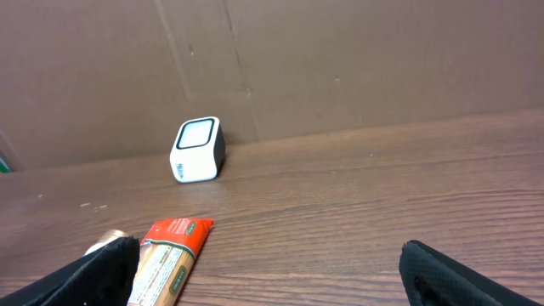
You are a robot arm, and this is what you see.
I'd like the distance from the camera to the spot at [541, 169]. 37.9 centimetres
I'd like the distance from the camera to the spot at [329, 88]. 59.2 centimetres
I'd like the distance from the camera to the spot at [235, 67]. 60.4 centimetres
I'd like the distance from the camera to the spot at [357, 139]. 57.2 centimetres
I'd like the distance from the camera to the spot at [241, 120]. 65.9 centimetres
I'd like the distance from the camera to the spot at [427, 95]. 56.5 centimetres
